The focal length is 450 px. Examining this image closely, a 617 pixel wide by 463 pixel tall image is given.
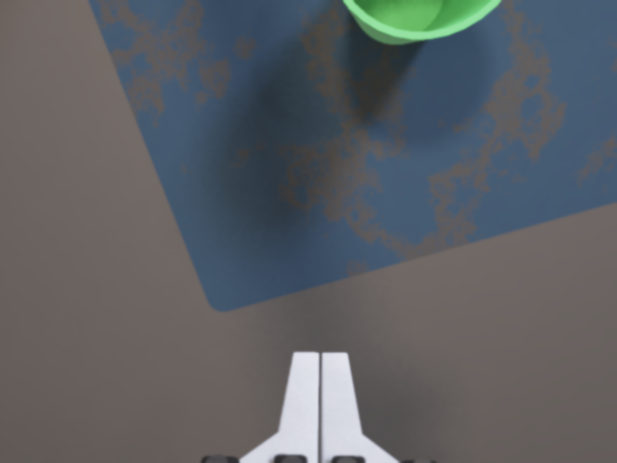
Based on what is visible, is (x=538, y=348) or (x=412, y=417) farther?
(x=412, y=417)

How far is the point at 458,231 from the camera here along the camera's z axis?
330mm

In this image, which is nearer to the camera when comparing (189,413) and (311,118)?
(311,118)

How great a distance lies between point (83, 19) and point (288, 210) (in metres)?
0.196

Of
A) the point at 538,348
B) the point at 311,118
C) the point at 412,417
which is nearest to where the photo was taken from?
the point at 311,118

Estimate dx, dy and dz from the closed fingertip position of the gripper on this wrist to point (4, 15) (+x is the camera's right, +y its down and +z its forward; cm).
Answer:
(-21.8, -19.2, 19.3)

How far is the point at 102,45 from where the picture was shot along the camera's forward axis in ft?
1.048

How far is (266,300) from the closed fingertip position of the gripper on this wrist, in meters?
0.232

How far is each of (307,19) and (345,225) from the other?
14.4cm

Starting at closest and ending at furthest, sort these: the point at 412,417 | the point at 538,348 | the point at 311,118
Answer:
the point at 311,118 → the point at 538,348 → the point at 412,417

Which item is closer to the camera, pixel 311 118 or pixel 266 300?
pixel 311 118

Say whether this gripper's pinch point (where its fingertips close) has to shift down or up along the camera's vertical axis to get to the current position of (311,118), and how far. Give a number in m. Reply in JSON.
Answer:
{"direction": "up", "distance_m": 0.119}

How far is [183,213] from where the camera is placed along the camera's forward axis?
0.344 meters

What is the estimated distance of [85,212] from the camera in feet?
1.150

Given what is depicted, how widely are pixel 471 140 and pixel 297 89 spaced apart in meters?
0.126

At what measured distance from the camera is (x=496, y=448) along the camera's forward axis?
37.0 cm

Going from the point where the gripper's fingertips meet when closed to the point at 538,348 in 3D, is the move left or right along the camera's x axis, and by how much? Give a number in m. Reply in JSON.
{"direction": "right", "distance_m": 0.173}

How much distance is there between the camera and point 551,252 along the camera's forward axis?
32.8 centimetres

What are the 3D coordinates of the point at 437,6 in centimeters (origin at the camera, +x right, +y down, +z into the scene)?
(8.3, -14.5, 29.2)

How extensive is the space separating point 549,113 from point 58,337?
41.4cm

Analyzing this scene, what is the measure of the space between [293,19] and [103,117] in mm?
154

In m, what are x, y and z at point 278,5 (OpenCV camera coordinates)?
(-0.020, -0.151, 0.304)

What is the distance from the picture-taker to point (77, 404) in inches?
15.49

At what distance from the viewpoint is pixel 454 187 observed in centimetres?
32.3

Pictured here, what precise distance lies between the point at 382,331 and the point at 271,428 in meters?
0.129

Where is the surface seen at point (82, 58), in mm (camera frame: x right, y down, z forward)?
(-161, -123, 323)

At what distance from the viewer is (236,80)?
317 mm
